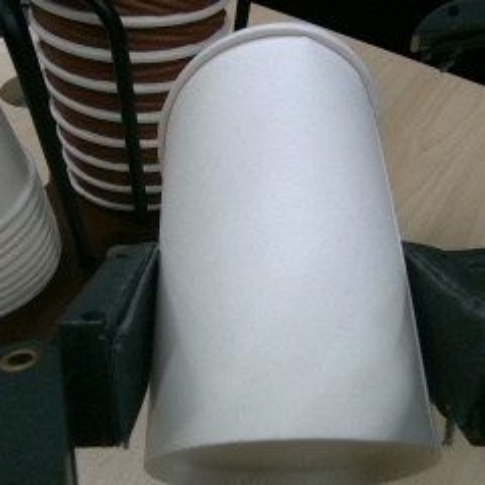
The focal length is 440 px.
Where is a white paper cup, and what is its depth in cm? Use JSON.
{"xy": [279, 225], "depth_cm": 7.3}
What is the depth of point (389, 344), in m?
0.07
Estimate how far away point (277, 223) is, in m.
0.07
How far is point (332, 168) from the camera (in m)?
0.08
